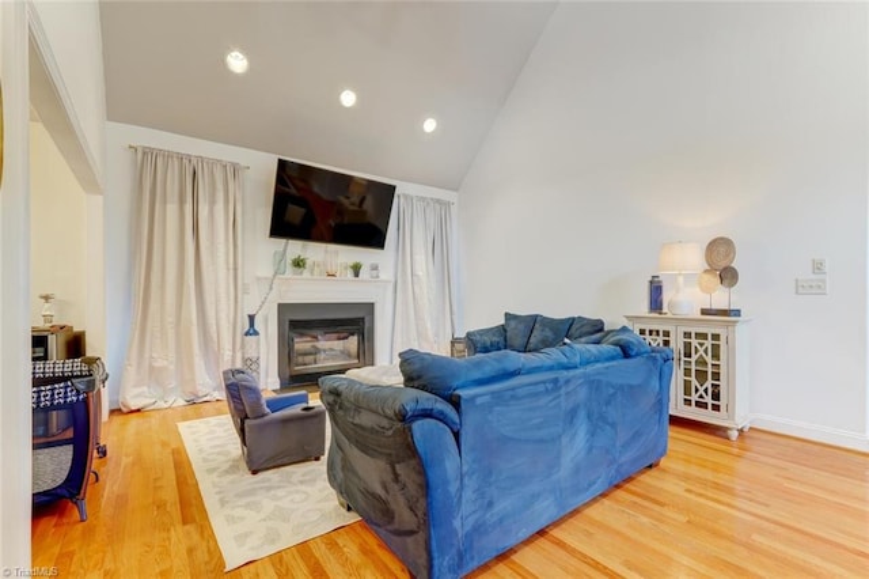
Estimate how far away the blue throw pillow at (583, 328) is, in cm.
432.0
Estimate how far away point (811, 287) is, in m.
3.151
